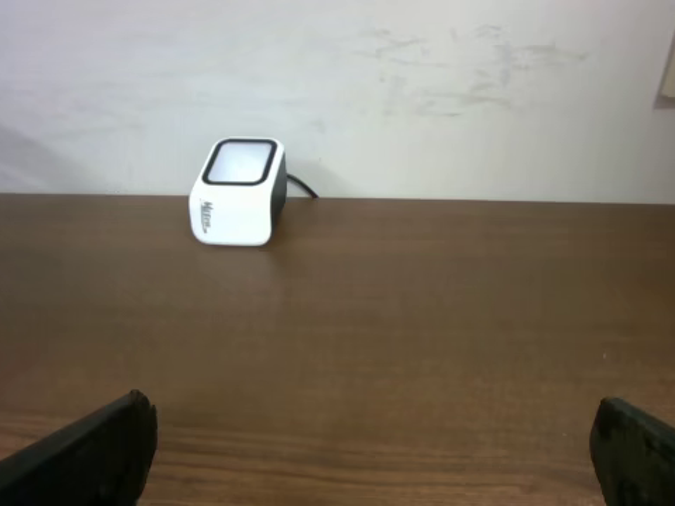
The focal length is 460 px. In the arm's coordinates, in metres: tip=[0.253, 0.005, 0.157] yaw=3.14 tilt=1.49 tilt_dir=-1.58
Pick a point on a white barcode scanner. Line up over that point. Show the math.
White barcode scanner: at (236, 198)
Going straight down, the gripper lands: below the image
Error right in the image ~ -0.145 m
Error up in the image ~ 0.386 m
Image right, in the arm's axes = (cos(yaw), sin(yaw)) = (cos(3.14), sin(3.14)) = (-1.000, 0.002)
Image up, in the arm's axes = (-sin(yaw), cos(yaw)) = (-0.002, -1.000)
Move = error right * image right + error up * image up = -0.145 * (-1.000, 0.002) + 0.386 * (-0.002, -1.000) = (0.144, -0.386) m
Goal = tip + move = (0.253, 0.005) + (0.144, -0.386) = (0.397, -0.381) m
Distance to move = sqrt(0.144**2 + (-0.386)**2) = 0.412 m
Lined up before moving (within 0.02 m)? 0.412 >= 0.02, so no
